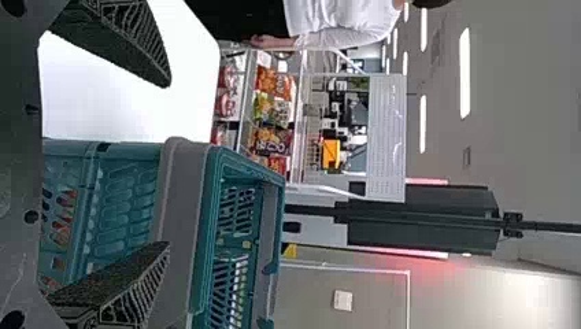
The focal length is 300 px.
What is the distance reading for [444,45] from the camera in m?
5.187

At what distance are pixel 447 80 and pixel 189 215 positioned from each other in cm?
541.2

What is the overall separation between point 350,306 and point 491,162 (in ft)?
7.587

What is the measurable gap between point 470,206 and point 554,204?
142.1 centimetres

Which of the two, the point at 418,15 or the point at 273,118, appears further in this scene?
the point at 418,15

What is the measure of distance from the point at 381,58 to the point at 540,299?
6.126 m

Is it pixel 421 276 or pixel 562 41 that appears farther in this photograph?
pixel 562 41

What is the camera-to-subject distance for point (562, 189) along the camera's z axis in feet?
7.247

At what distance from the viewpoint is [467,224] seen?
1359mm

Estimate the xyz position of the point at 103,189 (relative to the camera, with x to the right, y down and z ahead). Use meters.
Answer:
(-0.186, 0.026, 0.294)

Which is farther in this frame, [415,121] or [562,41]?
[415,121]

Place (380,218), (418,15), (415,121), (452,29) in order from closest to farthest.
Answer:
(380,218), (452,29), (415,121), (418,15)

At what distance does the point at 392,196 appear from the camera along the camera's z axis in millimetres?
1483

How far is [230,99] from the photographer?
175.3cm

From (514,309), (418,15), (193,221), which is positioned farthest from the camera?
(418,15)

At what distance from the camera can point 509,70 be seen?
314.9cm

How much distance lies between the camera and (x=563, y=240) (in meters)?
2.102

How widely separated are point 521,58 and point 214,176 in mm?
3780

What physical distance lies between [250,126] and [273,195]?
3.431 feet

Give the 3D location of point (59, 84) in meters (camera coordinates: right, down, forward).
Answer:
(-0.296, -0.101, 0.376)

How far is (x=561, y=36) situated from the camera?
251.4 centimetres

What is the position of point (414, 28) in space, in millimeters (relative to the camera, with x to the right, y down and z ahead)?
(2845, -3107, 6767)

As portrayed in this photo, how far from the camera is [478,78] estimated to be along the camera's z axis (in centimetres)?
378.4
